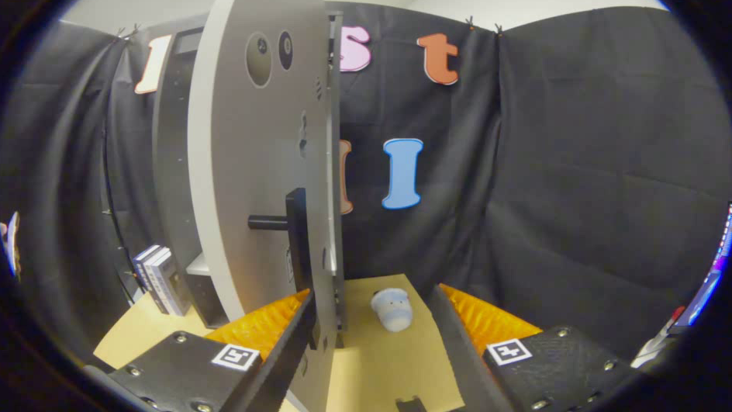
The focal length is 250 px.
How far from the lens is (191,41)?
1.183ft

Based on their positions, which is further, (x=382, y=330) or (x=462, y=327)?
(x=382, y=330)

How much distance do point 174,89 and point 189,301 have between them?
0.808 meters

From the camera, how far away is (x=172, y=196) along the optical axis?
47.5 centimetres

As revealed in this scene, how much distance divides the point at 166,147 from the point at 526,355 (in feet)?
2.252

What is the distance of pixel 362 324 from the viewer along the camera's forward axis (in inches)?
27.73

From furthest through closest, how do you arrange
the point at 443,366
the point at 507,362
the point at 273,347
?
the point at 443,366, the point at 273,347, the point at 507,362

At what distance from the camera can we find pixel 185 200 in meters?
0.532

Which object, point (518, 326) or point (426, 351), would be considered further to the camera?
point (426, 351)

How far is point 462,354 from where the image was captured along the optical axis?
0.086 meters

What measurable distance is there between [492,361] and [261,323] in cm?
10.1

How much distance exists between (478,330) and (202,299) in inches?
27.26

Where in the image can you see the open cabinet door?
[260, 160]

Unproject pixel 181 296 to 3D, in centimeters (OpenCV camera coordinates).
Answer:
(-65.2, 37.8, 66.7)

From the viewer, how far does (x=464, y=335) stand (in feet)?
0.301

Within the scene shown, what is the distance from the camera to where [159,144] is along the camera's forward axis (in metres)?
0.420

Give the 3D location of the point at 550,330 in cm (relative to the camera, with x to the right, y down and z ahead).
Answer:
(7.5, 6.1, 7.2)

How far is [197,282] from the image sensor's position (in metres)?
0.530
